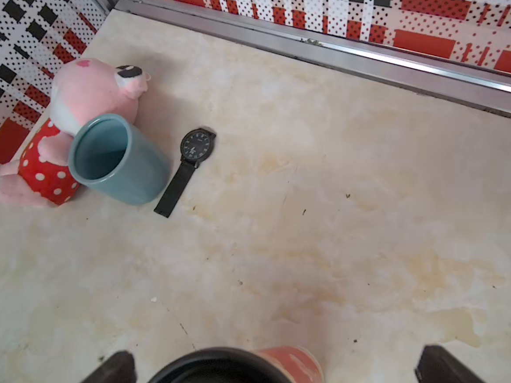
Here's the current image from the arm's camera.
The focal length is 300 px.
Q1. If the grey-blue mug were slid straight up to the top edge of the photo, would it still be in the right half?
A1. No.

Q2. Suppose the black watch is slid to the right in the camera's view while the gripper stays still. Relative to the gripper, is the black watch moving away from it or toward it?
A2. Toward it.

Q3. Which half of the frame is the worse place to drop a tool that must not touch the grey-blue mug, right or left?
A3. Left.

Q4. To approach the black watch from its side facing toward the gripper, should you come in from the left or right, in the camera's view?
A4. Right.

